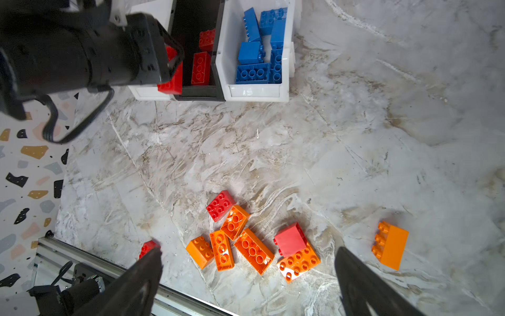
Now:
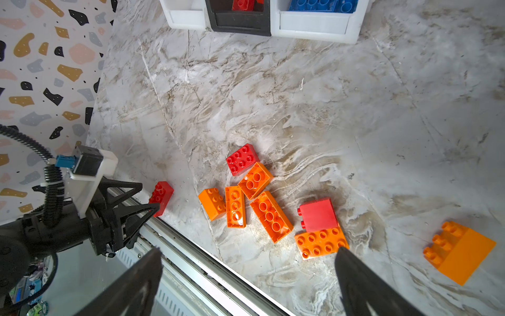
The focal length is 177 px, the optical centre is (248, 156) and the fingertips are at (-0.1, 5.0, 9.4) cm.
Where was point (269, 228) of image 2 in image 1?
[254, 262]
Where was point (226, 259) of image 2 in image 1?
[222, 302]
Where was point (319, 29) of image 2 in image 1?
[261, 94]
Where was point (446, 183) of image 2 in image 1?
[373, 193]
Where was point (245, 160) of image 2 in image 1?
[223, 205]
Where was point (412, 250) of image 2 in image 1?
[364, 250]
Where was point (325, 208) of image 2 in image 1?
[294, 233]
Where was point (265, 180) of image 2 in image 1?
[243, 219]
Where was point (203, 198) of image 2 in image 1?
[190, 249]
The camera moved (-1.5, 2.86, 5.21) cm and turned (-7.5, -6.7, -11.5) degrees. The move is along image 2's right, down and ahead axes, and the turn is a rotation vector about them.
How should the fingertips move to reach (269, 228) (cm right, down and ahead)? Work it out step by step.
Same point in image 1: (254, 262)
Lens distortion: small, but non-square pixels can throw off triangulation
Depth by eye ~ 26.3 cm
Right of the camera ~ 3.1 cm
Down from the camera ~ 10.1 cm
Offset = (right, down, depth) - fingertips = (3.1, 10.1, 26.3) - (-0.1, 5.0, 9.4) = (3.2, 5.1, 16.9) cm
If I closed now, would that point be between the fingertips? no
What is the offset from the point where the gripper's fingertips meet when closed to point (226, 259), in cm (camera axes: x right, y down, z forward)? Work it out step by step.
Same point in image 1: (222, 302)
Lens distortion: small
With the camera's turn undone = (222, 302) rotated by (7.5, 6.7, 11.5) degrees = (221, 260)
Disparity in x = 221 - 226 = -5 px, too small to triangulate
Depth by eye ~ 30.9 cm
Right of the camera ~ -3.9 cm
Down from the camera ~ 16.8 cm
Offset = (right, down, depth) - fingertips = (-3.9, 16.8, 30.9) - (-0.1, 5.0, 9.4) = (-3.8, 11.8, 21.5) cm
If I closed now, would that point be between the fingertips? no
